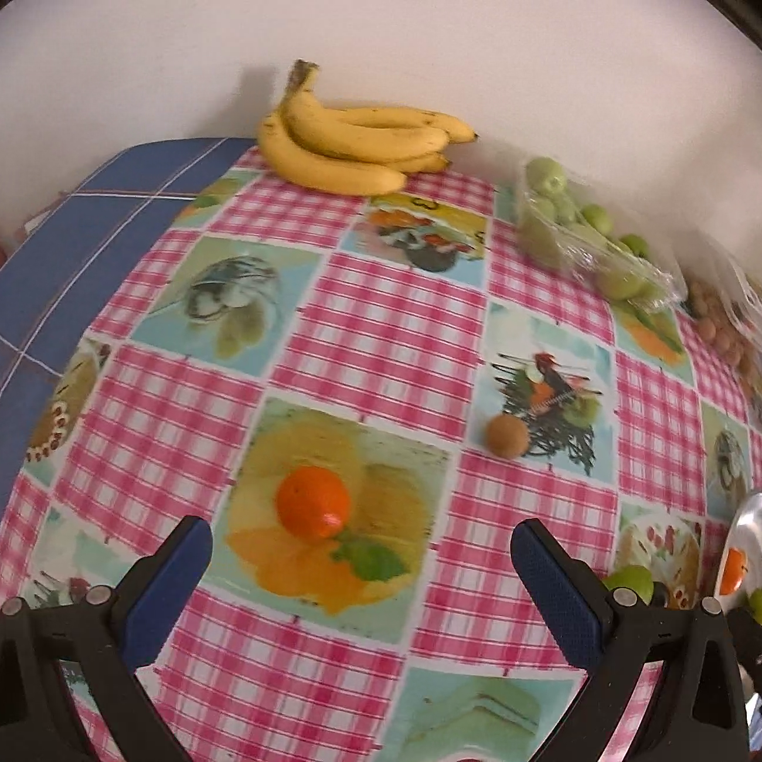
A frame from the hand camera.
To grasp the orange @ column 311, row 501, what opening width is needed?
[a] 0.8 centimetres
[b] 7.5 centimetres
[c] 3.5 centimetres
[d] 1.6 centimetres
Answer: c
Work out whether the green fruit @ column 546, row 176 or the small brown fruit @ column 506, row 432 is the more distant one.
[a] the small brown fruit
[b] the green fruit
Answer: b
